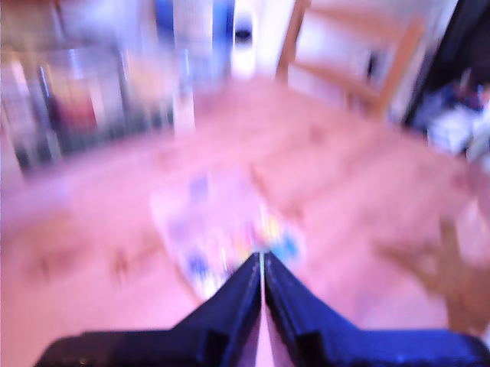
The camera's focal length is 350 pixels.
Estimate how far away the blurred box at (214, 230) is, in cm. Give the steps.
Actual size ≈ 14.4 cm
Opposite edges: (166, 249), (272, 209)
Size in pixels = √((272 − 166)² + (249 − 209)²) = 113 px
Depth = focal length × actual size ÷ size in pixels = 350 × 14.4 ÷ 113 = 44.6 cm
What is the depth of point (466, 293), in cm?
37.5
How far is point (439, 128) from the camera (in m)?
1.746
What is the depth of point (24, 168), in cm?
42.9
